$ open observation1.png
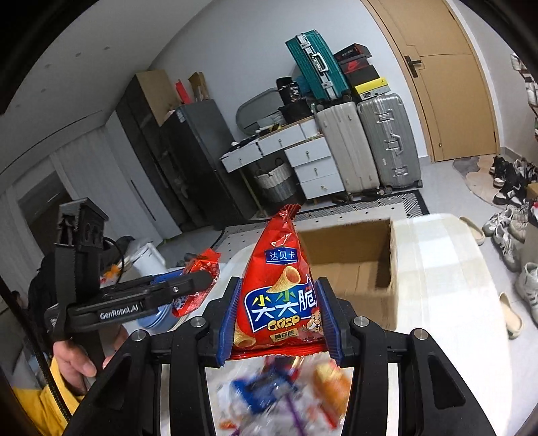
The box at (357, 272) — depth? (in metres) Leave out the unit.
0.44
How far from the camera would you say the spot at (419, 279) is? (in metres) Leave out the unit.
0.34
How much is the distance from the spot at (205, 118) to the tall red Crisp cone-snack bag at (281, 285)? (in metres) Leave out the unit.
2.65
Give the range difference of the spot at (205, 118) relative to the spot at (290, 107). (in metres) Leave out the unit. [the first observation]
0.51
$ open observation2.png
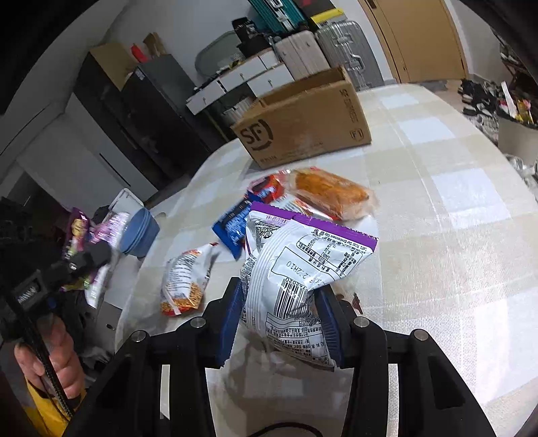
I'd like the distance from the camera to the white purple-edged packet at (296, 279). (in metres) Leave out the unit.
0.11
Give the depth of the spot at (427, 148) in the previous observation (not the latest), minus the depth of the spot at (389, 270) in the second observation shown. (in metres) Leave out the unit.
1.59
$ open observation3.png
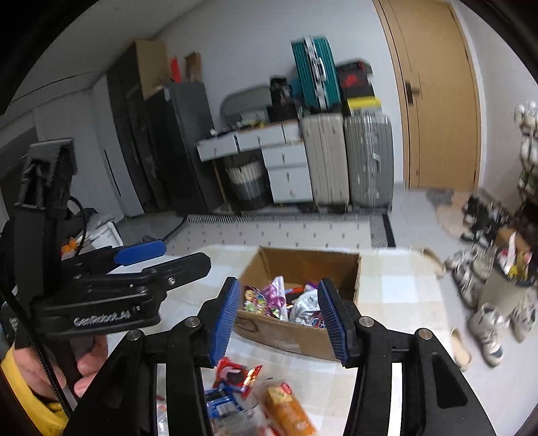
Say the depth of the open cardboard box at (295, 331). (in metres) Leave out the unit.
0.28
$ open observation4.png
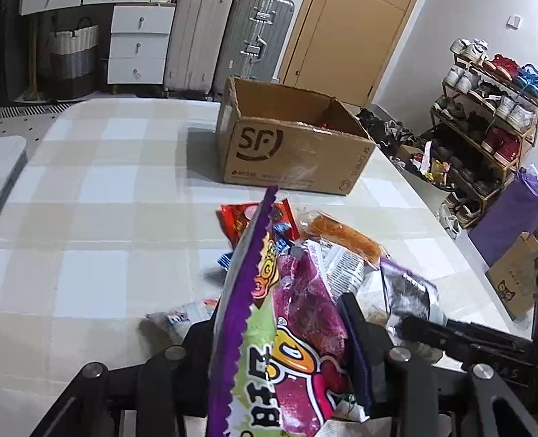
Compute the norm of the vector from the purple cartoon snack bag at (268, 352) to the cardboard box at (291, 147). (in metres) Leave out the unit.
0.38
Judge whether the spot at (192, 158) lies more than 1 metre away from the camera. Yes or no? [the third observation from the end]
Yes.
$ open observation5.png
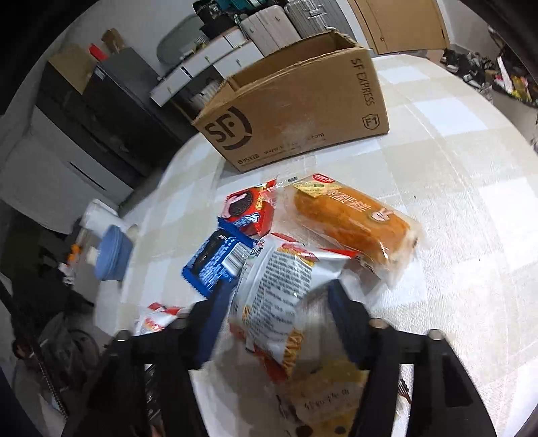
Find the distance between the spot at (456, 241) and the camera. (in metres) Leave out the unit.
0.13
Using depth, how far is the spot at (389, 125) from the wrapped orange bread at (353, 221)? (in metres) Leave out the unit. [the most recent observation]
0.16
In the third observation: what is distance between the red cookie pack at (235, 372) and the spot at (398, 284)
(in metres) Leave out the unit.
0.41
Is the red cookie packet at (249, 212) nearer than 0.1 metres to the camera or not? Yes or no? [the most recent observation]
No.
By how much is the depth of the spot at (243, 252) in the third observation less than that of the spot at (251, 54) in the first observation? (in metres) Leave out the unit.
1.08
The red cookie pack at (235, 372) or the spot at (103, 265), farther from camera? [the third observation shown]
red cookie pack at (235, 372)
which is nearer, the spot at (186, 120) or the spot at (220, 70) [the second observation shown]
spot at (220, 70)
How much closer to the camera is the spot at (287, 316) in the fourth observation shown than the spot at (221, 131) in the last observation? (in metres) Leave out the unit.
0.13
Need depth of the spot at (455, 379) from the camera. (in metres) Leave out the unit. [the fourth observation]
0.06
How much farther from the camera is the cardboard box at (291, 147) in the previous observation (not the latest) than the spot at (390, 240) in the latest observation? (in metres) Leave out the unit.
0.30
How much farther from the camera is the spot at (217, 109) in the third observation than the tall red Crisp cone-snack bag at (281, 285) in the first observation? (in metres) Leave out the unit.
2.12
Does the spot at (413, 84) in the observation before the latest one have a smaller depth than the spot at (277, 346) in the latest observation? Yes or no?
No.
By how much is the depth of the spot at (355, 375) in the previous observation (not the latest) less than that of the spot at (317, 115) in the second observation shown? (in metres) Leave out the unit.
0.21
